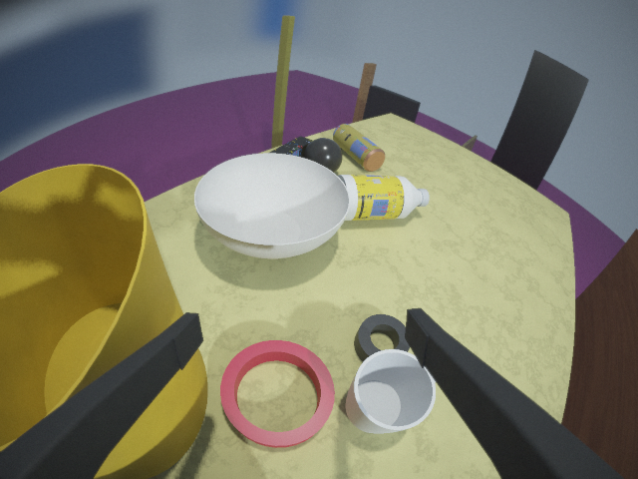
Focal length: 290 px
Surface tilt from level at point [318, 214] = 40°
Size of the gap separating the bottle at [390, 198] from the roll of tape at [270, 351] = 20.3 cm
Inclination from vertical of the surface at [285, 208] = 60°
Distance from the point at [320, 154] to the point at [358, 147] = 11.4 cm
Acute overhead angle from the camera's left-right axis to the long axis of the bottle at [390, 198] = 13°
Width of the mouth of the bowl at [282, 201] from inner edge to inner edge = 19.2 cm
